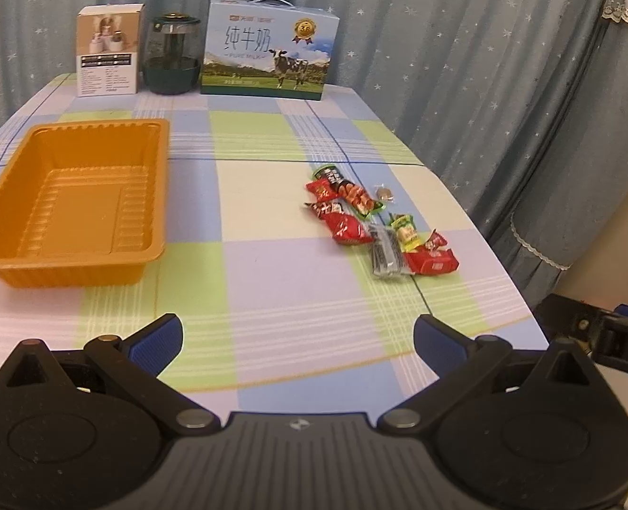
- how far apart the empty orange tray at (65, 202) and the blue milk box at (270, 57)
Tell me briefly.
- Best guess: 51.0 cm.
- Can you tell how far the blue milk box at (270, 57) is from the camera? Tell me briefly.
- Roughly 65.9 cm.
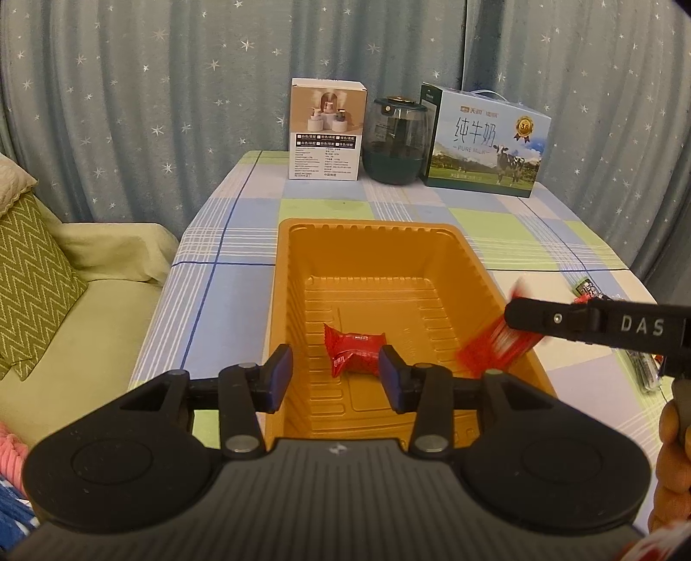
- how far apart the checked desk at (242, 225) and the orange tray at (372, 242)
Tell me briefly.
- Best guess: 20.6 cm.
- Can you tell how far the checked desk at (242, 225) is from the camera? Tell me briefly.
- Roughly 46.4 cm.
